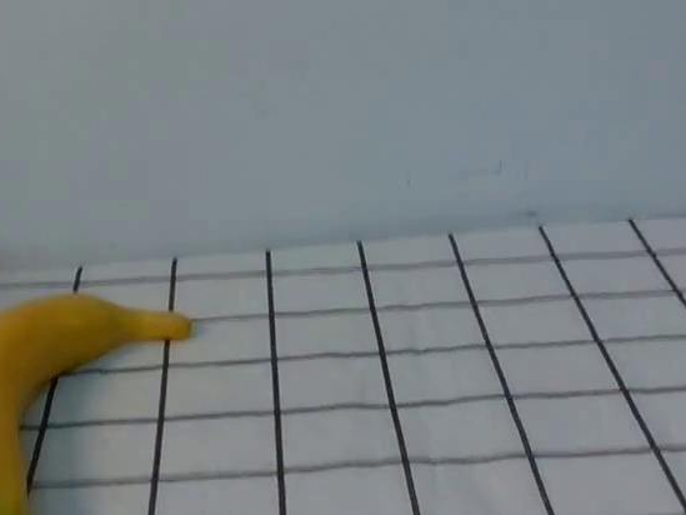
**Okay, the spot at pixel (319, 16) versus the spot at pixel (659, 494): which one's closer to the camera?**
The spot at pixel (659, 494).

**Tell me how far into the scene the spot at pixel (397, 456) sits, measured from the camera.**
~0.411 m.

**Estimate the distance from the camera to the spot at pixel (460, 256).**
~0.548 m.

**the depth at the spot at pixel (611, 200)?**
~0.576 m.

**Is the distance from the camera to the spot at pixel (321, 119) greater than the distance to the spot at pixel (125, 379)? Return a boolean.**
True

